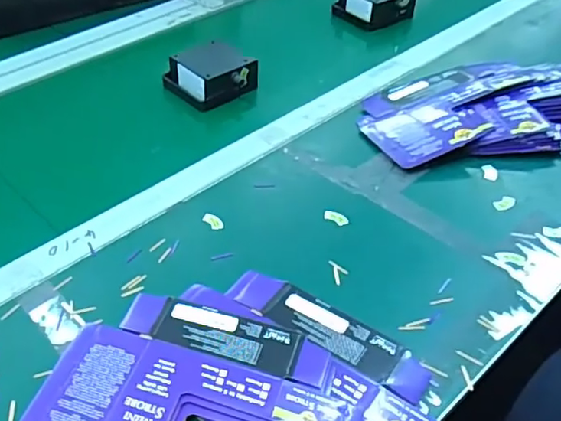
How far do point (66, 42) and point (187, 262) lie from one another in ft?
1.682

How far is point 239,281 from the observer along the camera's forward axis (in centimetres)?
47.4

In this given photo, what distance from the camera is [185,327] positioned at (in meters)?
0.418

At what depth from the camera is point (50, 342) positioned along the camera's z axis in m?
0.416

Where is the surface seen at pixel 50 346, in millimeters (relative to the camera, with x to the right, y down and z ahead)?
(-178, 105, 414)

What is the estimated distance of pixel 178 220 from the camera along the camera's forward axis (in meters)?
0.532

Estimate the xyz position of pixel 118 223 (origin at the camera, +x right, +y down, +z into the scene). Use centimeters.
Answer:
(-15.6, 1.2, 52.6)

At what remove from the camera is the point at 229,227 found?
0.527 meters

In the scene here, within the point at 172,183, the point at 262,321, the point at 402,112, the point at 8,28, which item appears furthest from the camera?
the point at 8,28

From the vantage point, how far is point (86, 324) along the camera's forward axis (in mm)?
427

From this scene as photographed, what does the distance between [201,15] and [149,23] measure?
83 millimetres

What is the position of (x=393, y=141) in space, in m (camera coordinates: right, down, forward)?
(0.118, -0.072, 0.631)

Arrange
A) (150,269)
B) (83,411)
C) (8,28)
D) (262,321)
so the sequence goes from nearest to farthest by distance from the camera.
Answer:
1. (83,411)
2. (262,321)
3. (150,269)
4. (8,28)

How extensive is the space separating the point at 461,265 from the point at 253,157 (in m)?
0.237

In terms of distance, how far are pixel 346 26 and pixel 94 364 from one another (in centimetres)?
68.0

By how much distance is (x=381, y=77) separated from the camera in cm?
75.2

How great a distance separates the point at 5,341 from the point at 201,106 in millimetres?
374

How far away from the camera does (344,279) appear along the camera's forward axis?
0.485 meters

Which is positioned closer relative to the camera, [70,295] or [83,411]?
[83,411]

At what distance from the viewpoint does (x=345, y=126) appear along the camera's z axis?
0.663 meters

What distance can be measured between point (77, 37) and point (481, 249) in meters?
0.650

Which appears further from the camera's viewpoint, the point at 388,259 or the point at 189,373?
the point at 388,259
